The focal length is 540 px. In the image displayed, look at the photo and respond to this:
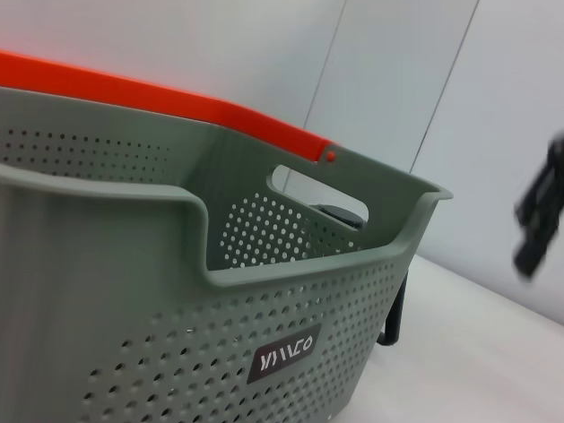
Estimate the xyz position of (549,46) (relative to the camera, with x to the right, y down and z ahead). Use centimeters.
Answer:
(41.1, -25.5, 85.5)

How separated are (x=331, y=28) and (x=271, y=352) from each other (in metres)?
0.47

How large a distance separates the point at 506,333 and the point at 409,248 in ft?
1.46

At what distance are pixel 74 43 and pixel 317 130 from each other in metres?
0.36

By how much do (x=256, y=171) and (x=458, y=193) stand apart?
527 mm

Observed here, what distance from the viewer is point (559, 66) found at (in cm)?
84.8

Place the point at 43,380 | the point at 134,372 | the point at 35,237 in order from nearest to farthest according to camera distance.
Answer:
the point at 35,237 → the point at 43,380 → the point at 134,372

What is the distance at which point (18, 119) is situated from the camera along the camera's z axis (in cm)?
39.1

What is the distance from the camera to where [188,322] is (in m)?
0.22

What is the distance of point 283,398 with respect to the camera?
317 mm

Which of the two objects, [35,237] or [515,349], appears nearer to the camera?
[35,237]

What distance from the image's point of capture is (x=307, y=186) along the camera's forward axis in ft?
2.45

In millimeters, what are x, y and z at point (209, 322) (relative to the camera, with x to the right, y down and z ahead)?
(-31, 47, 232)

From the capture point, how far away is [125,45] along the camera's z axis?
0.45m

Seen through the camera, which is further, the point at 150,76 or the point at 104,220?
the point at 150,76

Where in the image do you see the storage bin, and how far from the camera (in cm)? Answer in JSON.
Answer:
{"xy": [174, 355], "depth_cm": 22.5}

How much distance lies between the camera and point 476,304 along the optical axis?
2.674ft

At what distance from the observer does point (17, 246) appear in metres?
0.16
